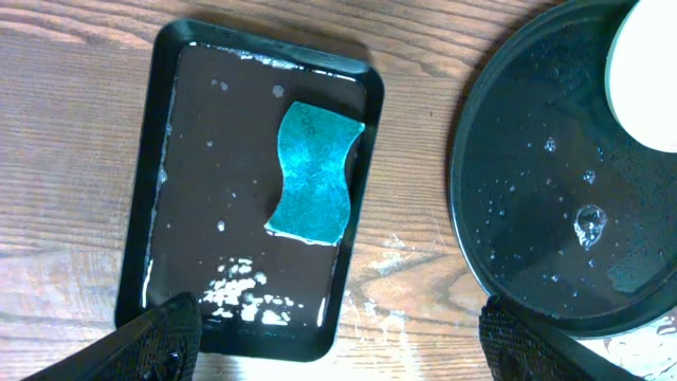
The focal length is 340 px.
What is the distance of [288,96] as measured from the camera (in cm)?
31.4

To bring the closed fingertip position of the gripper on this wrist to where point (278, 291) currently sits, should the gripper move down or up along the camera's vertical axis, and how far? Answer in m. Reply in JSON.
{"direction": "down", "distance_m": 0.064}

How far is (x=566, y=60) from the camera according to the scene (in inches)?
13.69

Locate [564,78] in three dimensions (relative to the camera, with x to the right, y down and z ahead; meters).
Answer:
(0.230, -0.115, 0.350)

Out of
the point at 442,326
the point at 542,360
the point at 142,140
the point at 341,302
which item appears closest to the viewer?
the point at 542,360

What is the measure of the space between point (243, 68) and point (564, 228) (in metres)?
0.368

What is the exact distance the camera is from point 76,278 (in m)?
0.307

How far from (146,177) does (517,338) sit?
0.295m

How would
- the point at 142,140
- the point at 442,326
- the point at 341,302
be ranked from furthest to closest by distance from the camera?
the point at 442,326 → the point at 341,302 → the point at 142,140

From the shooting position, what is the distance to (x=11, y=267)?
0.297 meters

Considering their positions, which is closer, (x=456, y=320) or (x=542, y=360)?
(x=542, y=360)

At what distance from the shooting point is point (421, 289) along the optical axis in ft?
1.183

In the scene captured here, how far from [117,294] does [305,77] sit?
0.801ft

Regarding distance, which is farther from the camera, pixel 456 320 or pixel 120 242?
pixel 456 320

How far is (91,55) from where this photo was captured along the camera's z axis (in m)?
0.290

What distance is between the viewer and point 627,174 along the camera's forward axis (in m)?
0.377

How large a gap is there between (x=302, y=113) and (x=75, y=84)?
0.639 ft

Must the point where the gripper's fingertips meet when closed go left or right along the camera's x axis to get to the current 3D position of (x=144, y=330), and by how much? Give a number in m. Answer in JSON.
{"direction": "left", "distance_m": 0.040}

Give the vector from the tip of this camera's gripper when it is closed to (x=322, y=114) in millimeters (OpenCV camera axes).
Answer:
(-16, -100, 205)

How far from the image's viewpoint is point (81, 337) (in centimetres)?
31.3

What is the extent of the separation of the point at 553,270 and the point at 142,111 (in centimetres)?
44.4

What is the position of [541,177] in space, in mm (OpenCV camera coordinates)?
(210, -15, 359)

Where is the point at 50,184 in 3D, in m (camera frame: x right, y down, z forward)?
(-0.253, -0.006, 0.295)

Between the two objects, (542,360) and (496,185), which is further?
(496,185)

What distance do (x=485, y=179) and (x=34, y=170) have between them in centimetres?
41.4

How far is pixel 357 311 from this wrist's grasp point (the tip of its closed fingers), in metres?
0.273

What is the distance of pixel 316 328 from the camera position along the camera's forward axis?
1.121ft
